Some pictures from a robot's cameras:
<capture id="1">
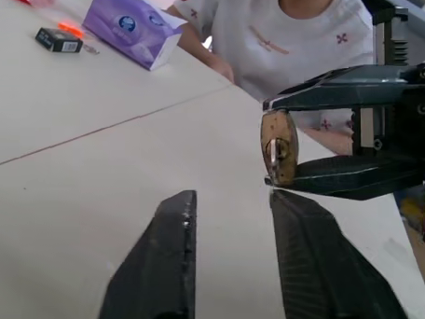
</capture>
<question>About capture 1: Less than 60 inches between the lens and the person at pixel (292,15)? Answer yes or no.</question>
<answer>Yes</answer>
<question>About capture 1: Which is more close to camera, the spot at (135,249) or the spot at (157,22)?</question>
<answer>The spot at (135,249)</answer>
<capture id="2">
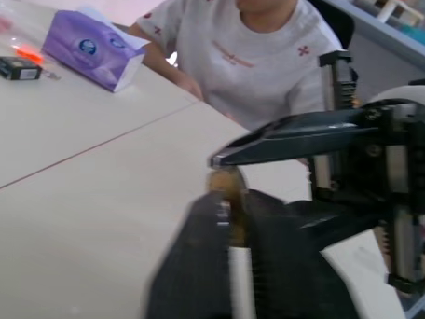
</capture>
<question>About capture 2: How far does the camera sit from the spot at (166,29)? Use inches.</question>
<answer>38.3 inches</answer>
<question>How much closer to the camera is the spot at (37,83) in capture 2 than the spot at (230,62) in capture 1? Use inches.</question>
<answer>20.0 inches</answer>
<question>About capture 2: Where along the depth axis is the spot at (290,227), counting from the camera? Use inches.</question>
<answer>3.1 inches</answer>
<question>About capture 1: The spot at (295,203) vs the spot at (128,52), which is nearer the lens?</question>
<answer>The spot at (295,203)</answer>
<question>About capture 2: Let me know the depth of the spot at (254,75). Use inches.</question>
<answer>34.8 inches</answer>
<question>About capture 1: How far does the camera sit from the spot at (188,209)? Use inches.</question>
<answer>3.2 inches</answer>
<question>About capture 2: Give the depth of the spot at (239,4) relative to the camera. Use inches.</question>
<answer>33.6 inches</answer>
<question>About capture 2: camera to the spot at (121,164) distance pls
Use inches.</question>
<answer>14.5 inches</answer>
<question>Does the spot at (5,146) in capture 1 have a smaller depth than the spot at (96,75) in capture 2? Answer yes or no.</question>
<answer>Yes</answer>
